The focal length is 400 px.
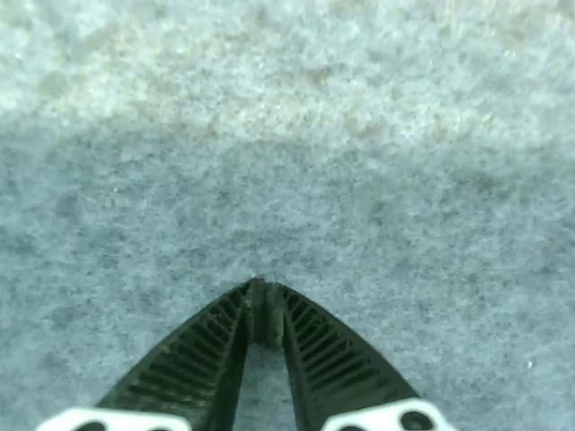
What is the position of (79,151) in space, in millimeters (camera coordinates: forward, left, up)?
(112, 60, 18)

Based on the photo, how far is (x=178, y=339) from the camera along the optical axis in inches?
3.62

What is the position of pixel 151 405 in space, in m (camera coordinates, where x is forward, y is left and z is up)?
(0.076, 0.027, -0.035)

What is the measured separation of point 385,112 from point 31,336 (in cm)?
12.1

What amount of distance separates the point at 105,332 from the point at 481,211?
0.373 feet

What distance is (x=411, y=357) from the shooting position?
12.0cm

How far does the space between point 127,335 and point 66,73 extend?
7.5 centimetres

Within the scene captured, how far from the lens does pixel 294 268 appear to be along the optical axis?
0.383 ft

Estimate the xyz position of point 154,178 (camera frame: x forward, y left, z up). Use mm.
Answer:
(113, 40, 11)

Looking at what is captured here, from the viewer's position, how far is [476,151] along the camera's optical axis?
11.2 cm

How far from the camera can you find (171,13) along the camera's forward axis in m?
0.107

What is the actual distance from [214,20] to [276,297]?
0.248ft

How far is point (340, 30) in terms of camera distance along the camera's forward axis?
0.108 m

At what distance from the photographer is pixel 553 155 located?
0.112m

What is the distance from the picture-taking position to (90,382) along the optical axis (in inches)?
4.76

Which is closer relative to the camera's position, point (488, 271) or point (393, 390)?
point (393, 390)

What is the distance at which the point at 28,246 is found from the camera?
0.379ft

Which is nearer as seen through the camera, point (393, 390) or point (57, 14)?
point (393, 390)

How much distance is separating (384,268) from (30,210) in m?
0.101

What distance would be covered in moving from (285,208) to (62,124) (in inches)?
2.56

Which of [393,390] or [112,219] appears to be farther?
[112,219]
